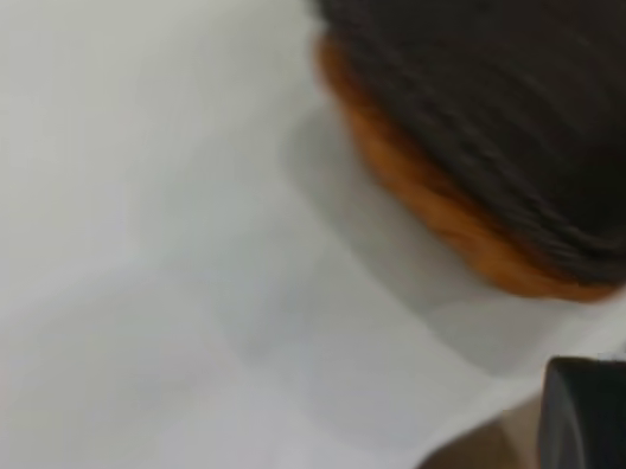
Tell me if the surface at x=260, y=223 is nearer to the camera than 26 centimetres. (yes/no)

no

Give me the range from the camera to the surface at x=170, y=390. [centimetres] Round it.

approximately 40 centimetres

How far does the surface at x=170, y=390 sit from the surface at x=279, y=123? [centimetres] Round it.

approximately 18 centimetres

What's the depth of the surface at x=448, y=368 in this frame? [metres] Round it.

approximately 0.41 metres

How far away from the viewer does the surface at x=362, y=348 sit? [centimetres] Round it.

approximately 42 centimetres

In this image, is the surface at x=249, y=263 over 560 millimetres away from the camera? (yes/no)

no

